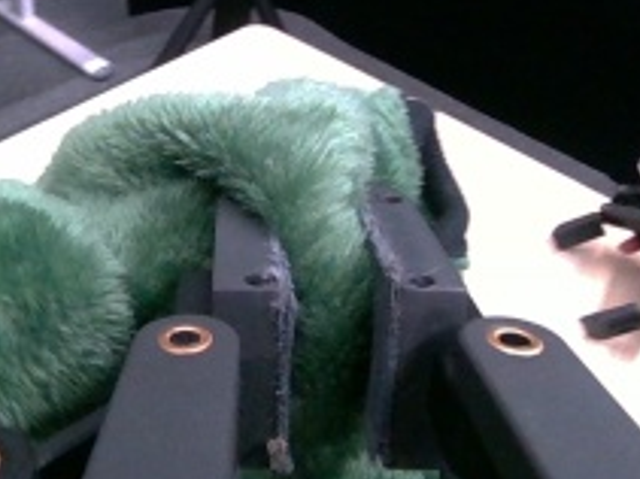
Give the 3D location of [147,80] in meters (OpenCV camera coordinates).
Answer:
(-0.176, -0.162, 0.647)

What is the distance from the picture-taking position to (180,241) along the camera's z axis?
0.103 meters

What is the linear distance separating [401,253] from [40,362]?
0.053m

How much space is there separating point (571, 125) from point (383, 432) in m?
1.434

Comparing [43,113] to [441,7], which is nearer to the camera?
[441,7]

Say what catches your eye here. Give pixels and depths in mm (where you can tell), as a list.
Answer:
- desk [532,241]: 598 mm
- garment [110,228]

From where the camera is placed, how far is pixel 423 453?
0.086m

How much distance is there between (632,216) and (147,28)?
5.707 ft

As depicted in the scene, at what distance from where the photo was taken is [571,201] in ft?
2.133

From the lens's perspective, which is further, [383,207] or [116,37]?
[116,37]

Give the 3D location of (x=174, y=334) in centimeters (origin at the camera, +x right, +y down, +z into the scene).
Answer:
(-1.6, 1.1, 7.4)

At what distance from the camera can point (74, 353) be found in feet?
0.305

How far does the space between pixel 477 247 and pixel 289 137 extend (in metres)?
0.502

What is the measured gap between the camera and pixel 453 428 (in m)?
0.078

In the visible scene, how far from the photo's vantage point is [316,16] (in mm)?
1717

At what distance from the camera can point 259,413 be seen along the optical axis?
0.084 metres

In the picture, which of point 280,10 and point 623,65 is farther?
point 280,10

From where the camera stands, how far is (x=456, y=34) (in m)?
1.473
